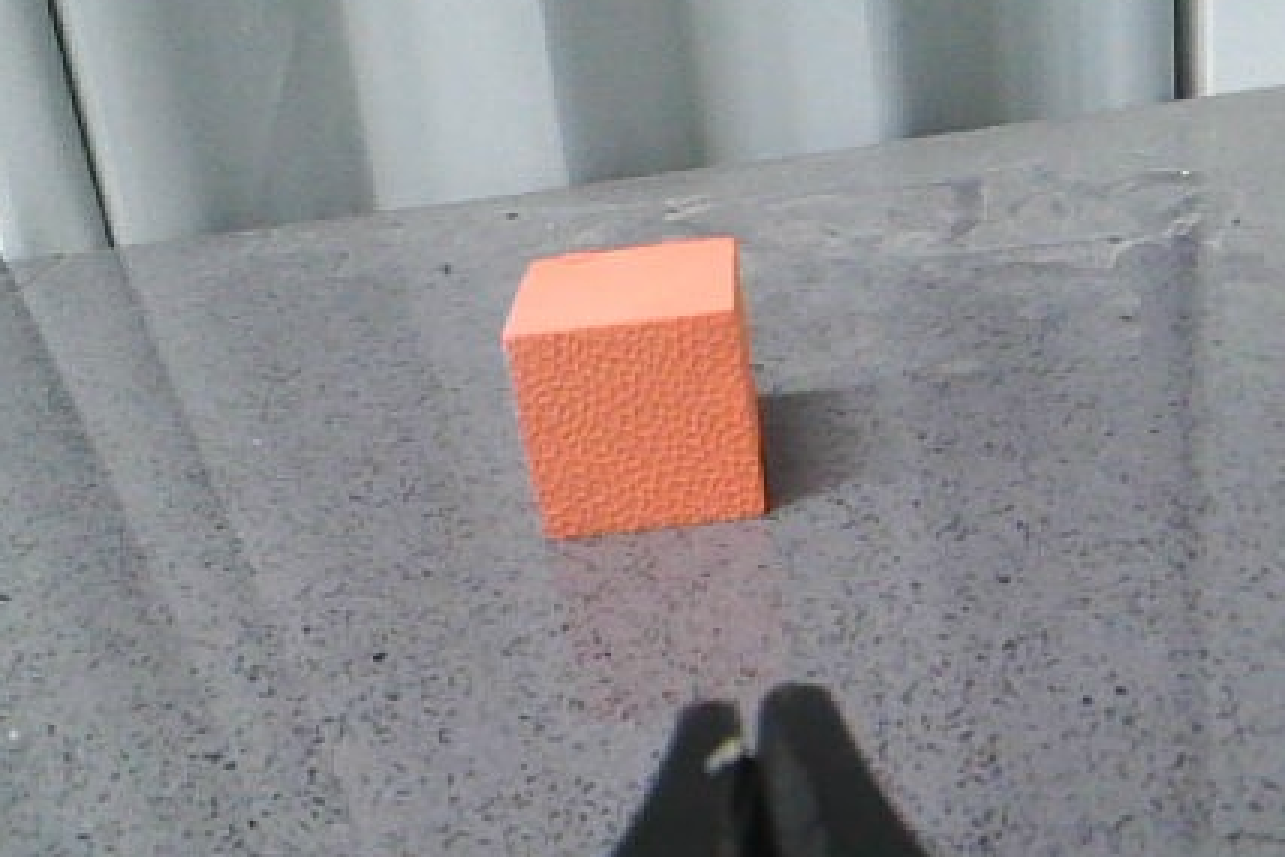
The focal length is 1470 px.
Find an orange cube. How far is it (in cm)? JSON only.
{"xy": [627, 344], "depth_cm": 35.8}
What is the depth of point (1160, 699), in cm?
28.0
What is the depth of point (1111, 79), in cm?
70.9
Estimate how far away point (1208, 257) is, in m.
0.50
